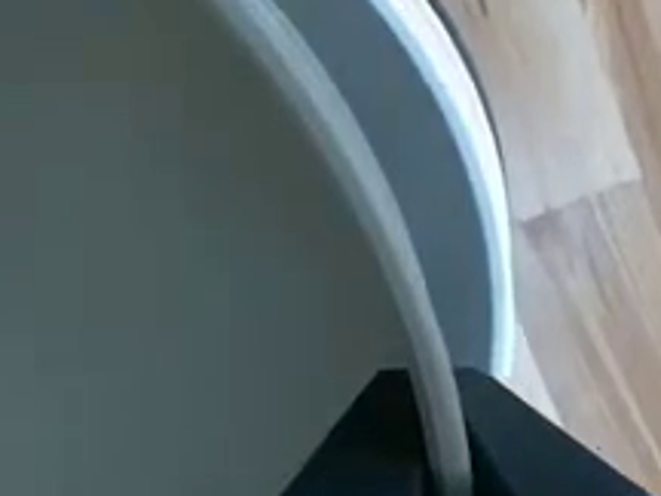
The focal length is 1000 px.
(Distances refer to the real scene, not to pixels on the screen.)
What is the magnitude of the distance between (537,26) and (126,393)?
0.17 m

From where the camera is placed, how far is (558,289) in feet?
0.90

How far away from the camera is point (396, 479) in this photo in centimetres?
7.7

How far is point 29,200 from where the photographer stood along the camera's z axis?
11.2 centimetres

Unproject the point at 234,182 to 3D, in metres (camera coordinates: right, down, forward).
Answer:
(-0.010, -0.007, 0.102)

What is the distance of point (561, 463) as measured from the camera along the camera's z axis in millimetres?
80

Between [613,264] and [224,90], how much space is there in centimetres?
19.3

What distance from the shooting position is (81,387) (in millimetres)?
118

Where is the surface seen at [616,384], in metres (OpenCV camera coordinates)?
(0.081, 0.039, 0.280)

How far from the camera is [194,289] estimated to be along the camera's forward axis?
4.28 inches

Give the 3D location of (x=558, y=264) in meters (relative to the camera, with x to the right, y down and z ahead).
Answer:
(0.063, 0.005, 0.272)

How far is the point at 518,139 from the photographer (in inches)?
10.35

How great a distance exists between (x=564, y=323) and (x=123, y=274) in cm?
18.8

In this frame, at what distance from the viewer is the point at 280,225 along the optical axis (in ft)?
0.33

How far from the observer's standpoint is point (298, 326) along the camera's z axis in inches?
4.14

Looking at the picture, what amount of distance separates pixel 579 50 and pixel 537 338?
80 mm

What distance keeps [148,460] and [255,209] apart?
0.117ft

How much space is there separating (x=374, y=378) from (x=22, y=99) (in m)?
0.05
